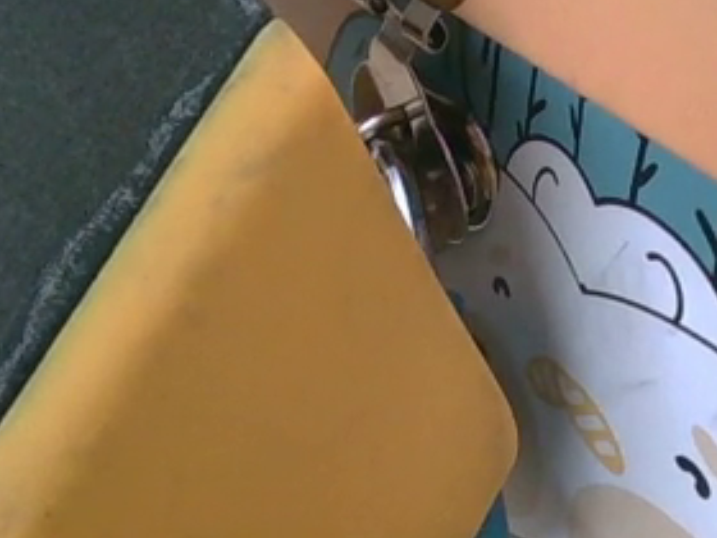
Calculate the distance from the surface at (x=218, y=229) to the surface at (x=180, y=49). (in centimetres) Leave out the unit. 1.1
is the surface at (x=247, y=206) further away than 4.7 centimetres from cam yep
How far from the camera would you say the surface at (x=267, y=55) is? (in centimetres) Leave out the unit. 6.6
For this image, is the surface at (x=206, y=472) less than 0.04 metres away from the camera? nope
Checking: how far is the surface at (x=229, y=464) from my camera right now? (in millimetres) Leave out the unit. 66
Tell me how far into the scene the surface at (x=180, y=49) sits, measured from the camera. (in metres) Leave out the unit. 0.064
